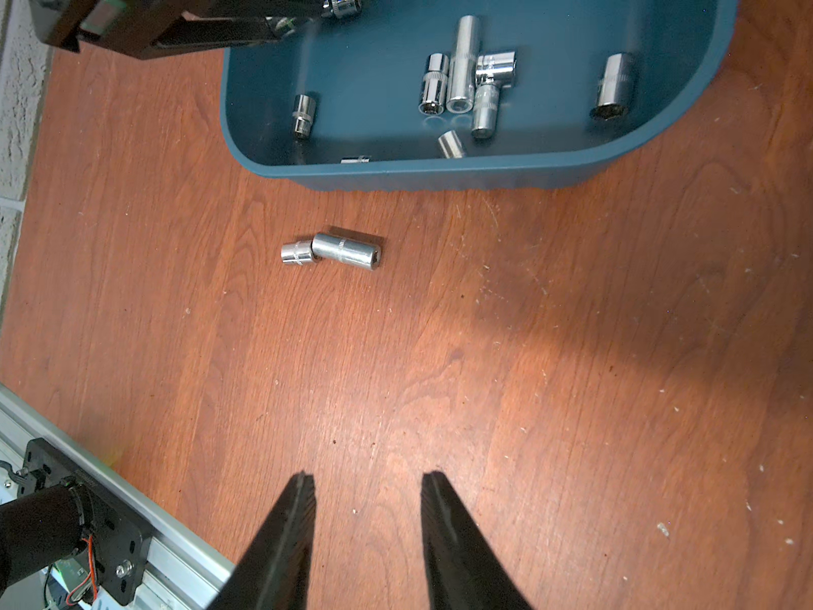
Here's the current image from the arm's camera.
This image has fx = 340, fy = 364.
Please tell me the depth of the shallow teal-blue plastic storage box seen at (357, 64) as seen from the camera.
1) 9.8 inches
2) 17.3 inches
1

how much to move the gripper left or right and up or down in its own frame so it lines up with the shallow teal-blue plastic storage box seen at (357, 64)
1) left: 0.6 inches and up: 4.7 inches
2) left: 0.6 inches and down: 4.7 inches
1

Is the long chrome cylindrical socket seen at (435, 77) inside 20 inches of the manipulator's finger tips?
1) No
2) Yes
2

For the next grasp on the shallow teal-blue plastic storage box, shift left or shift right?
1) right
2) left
2

